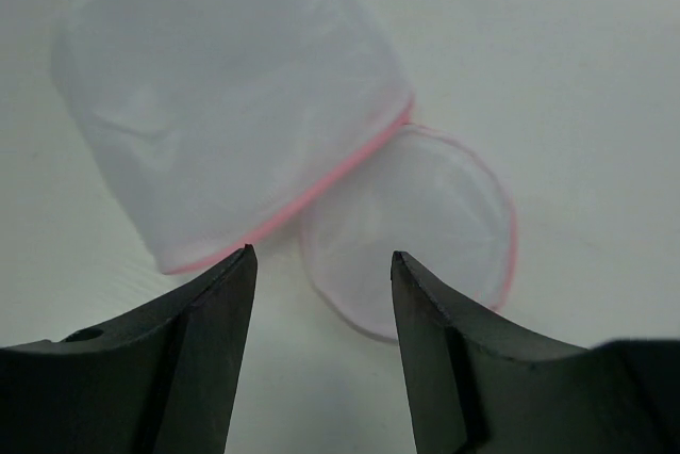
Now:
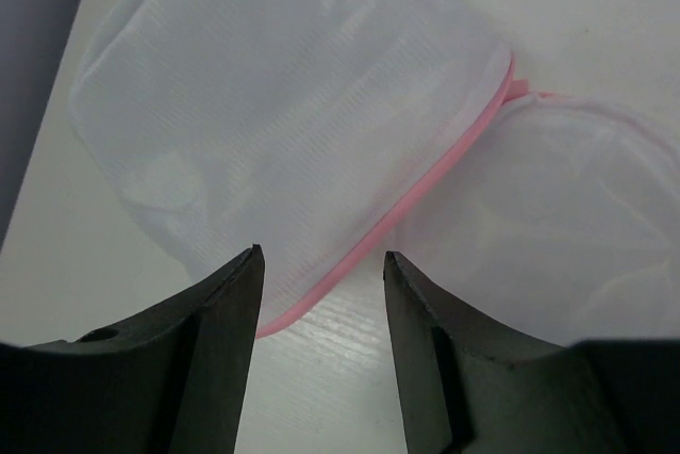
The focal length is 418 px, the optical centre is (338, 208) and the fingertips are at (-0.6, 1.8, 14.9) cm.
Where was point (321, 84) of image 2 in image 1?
[287, 68]
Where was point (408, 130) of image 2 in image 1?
[344, 119]
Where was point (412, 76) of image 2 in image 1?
[354, 81]
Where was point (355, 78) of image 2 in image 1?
[314, 70]
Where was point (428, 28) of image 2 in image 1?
[370, 51]
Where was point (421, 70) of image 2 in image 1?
[361, 80]
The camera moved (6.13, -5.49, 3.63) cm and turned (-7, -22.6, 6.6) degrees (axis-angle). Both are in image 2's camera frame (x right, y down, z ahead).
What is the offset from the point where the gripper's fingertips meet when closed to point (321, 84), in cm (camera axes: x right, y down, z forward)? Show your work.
Match in image 1: (287, 68)
Lens distortion: small
Without the rotation = (287, 68) rotated by (7, 22.6, -6.6) degrees = (436, 1)
Parallax in x = 436 − 321 = 115 px
Pixels from centre = 436 − 338 = 98 px
Depth = (focal length × move right − pixels from centre × move ahead) ÷ parallax = (418 × 6.13 − 98 × 3.63) ÷ 115 = (2562.34 − 355.74) ÷ 115 = 2206.6 ÷ 115 = 19.2 cm
Right of the camera = (x − centre x) × depth ÷ focal length = (321 − 338) × 19.2 ÷ 418 = -0.8 cm
Down from the camera = (y − centre y) × depth ÷ focal length = (84 − 208) × 19.2 ÷ 418 = -5.7 cm
From the fingertips = (right, down, depth) − fingertips = (-0.8, -5.7, 19.2) − (-0.6, 1.8, 14.9) = (-0.2, -7.5, 4.3) cm
If I closed now, would that point be between the fingertips? no
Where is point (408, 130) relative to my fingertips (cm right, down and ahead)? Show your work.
Match in image 1: (344, 119)
Lens distortion: small
Without the rotation = (344, 119) rotated by (7, 22.6, -6.6) degrees = (507, 43)
Parallax in x = 507 − 408 = 99 px
Pixels from centre = 507 − 338 = 169 px
Depth = (focal length × move right − pixels from centre × move ahead) ÷ parallax = (418 × 6.13 − 169 × 3.63) ÷ 99 = (2562.34 − 613.47) ÷ 99 = 1948.87 ÷ 99 = 19.7 cm
Right of the camera = (x − centre x) × depth ÷ focal length = (408 − 338) × 19.7 ÷ 418 = 3.3 cm
Down from the camera = (y − centre y) × depth ÷ focal length = (130 − 208) × 19.7 ÷ 418 = -3.7 cm
From the fingertips = (right, down, depth) − fingertips = (3.3, -3.7, 19.7) − (-0.6, 1.8, 14.9) = (3.9, -5.5, 4.8) cm
If I closed now, would that point be between the fingertips? no
